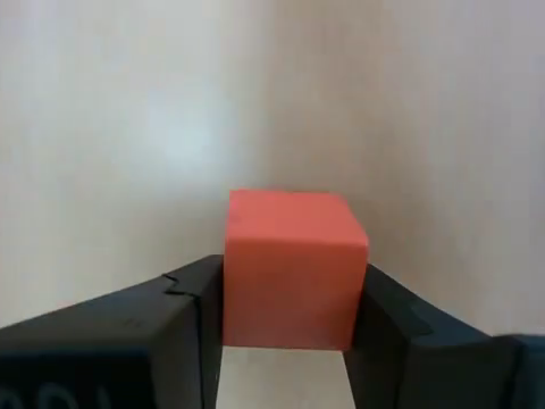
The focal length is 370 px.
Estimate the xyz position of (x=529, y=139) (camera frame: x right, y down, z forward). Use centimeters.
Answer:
(8.3, -2.1, 12.5)

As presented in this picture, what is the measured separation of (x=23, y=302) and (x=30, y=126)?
0.226 ft

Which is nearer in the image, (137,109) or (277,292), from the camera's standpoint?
(277,292)

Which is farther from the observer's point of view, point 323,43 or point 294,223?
point 323,43

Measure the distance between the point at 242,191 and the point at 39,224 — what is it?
82 millimetres

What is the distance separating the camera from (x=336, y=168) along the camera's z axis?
0.419 ft

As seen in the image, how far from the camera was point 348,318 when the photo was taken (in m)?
0.085

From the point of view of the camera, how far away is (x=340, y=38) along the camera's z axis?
122mm

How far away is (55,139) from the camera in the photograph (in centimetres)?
12.7

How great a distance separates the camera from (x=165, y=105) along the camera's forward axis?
0.411 ft

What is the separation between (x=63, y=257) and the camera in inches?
5.26

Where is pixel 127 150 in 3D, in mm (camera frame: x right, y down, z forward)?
(-52, -19, 128)

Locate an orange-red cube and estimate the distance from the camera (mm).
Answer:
(294, 269), 83 mm

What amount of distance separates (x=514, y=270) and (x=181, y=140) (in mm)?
123

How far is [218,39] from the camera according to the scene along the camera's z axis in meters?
0.122

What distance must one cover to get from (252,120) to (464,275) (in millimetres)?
91

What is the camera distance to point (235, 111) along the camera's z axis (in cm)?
12.6
